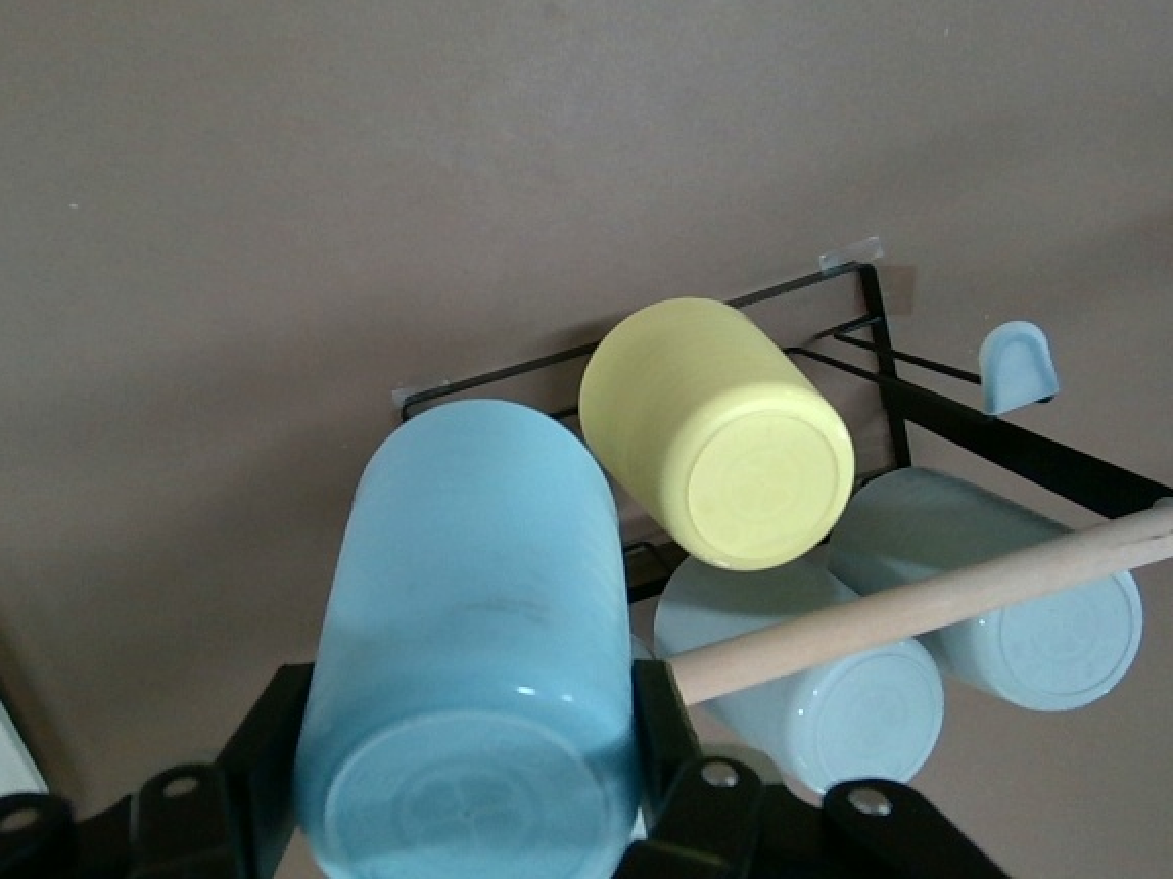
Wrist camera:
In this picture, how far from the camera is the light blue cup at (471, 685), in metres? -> 0.125 m.
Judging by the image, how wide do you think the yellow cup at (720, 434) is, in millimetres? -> 61 mm.
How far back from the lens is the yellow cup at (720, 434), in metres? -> 0.218 m.
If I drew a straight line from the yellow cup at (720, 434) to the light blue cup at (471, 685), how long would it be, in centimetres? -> 11.7 cm.
